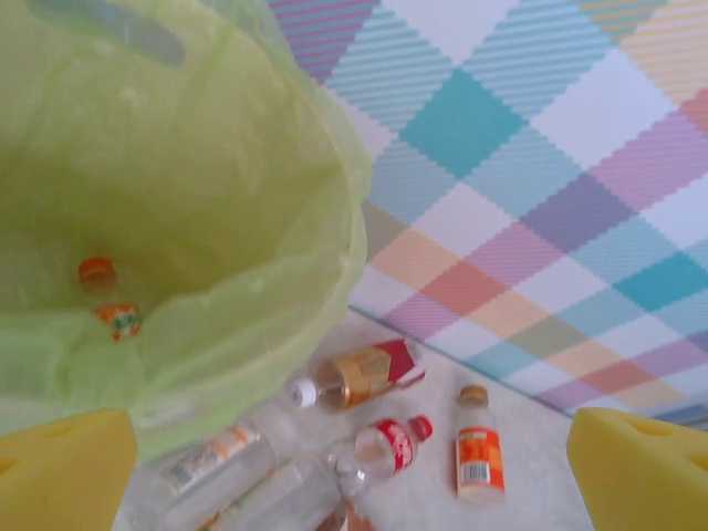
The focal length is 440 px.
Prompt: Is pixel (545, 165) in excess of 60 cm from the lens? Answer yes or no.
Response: no

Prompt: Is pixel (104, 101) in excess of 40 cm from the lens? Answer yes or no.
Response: no

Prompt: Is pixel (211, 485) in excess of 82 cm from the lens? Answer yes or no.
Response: no

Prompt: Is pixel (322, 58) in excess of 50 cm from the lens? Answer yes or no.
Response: no

